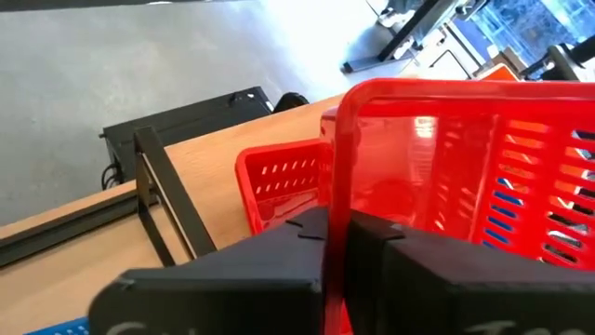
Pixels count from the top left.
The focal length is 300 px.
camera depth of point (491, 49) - 255.6 cm
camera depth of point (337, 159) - 7.8 cm
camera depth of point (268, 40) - 178.0 cm
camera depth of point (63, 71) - 118.5 cm
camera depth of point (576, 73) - 72.9 cm
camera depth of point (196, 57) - 149.6 cm
